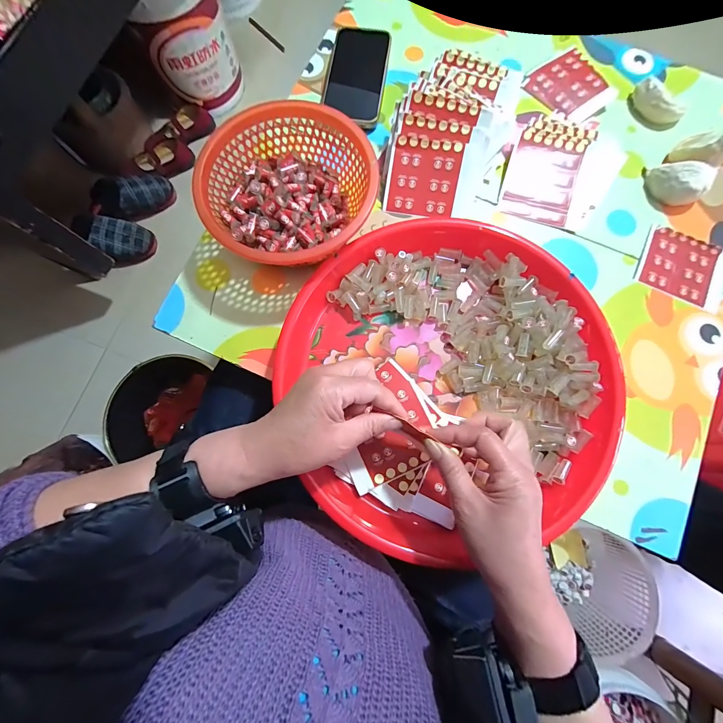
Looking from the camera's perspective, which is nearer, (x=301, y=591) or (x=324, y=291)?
(x=301, y=591)

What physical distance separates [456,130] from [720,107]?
37.8 cm

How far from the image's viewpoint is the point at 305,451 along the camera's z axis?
23.1 centimetres

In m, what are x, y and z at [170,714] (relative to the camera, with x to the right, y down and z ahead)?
(-0.085, 0.157, 0.143)

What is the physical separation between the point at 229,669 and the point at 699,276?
1.873 feet

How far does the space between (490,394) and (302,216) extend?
27.1cm

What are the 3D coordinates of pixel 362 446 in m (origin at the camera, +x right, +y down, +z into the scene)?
(0.001, 0.085, 0.322)

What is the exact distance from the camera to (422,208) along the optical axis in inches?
15.09

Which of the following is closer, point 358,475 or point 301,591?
point 301,591

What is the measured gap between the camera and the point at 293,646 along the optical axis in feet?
0.618

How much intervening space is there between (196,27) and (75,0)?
409mm

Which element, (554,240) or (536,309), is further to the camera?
(554,240)

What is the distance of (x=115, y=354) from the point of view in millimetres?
944

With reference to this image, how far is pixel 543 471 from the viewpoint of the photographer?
322 mm

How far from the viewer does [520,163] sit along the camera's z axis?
1.278ft

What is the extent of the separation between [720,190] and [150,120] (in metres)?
1.394

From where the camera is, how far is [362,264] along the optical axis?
1.151 ft

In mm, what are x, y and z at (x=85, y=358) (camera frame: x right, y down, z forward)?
(-781, -8, 913)

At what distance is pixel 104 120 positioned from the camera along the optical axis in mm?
920

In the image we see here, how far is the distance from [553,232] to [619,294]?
0.338ft

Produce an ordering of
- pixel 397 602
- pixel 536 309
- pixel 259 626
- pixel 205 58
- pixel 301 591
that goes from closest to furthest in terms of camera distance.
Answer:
pixel 259 626 → pixel 301 591 → pixel 397 602 → pixel 536 309 → pixel 205 58

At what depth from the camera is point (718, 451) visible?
0.701 m

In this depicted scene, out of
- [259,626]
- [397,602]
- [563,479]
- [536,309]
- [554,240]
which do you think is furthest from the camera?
[554,240]
